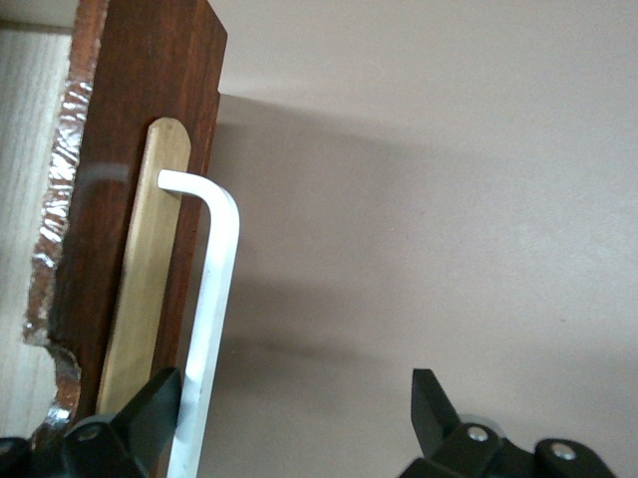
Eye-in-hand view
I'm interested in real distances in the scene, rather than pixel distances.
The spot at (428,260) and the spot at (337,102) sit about 5.3 inches from each other.
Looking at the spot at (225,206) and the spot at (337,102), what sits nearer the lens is the spot at (225,206).
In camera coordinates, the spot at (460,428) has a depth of 4.3 inches.
